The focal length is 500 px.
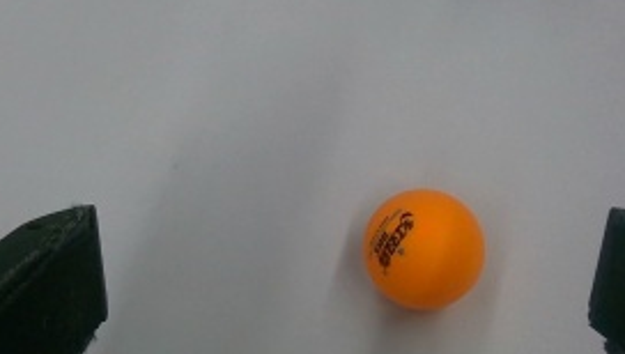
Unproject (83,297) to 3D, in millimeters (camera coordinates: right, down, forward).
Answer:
(-36, 19, 78)

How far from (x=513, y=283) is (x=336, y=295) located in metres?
0.066

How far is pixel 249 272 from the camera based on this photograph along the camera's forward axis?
0.201 m

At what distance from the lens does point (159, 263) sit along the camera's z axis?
209 millimetres

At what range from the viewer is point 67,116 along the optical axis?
0.248m

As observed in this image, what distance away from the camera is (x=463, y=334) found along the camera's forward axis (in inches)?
7.08

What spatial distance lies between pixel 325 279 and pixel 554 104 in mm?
119

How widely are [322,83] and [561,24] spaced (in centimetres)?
10.8

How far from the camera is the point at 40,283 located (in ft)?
0.222

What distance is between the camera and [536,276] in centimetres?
18.4

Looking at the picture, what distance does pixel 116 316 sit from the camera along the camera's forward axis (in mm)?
203

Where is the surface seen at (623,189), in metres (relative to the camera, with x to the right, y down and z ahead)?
(0.118, 0.005, 0.191)

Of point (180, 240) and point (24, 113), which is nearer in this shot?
point (180, 240)

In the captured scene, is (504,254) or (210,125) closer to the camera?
(504,254)

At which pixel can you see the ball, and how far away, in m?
(426,249), 0.155 m

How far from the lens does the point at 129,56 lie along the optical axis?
0.257 meters

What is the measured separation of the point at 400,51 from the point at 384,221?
0.101m

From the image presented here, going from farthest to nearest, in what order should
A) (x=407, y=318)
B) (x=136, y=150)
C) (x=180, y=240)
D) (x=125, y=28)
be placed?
1. (x=125, y=28)
2. (x=136, y=150)
3. (x=180, y=240)
4. (x=407, y=318)
